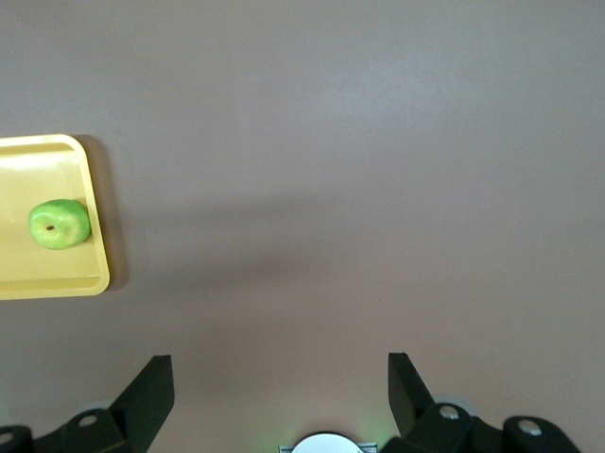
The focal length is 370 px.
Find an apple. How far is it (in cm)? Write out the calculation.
Location: (60, 223)
Edge pixels: (53, 200), (65, 248)
Size in pixels = √((65 - 53)² + (248 - 200)²) = 49 px
Physical size ≈ 7.5 cm
Distance = focal length · physical size / size in pixels = 370 · 7.5 / 49 = 56.6 cm
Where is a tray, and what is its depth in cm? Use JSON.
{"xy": [58, 284], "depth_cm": 61.7}
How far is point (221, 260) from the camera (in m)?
0.613
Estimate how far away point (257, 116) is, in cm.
55.7
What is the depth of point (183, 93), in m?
0.554
